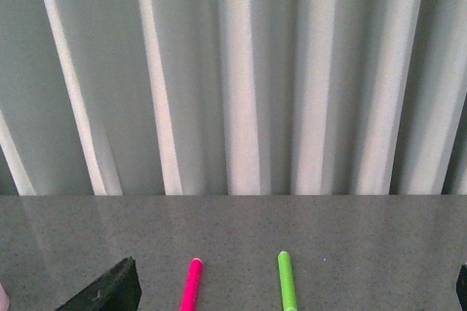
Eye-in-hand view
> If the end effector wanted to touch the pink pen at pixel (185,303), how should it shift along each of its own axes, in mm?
left: 92; down: 266; forward: 235
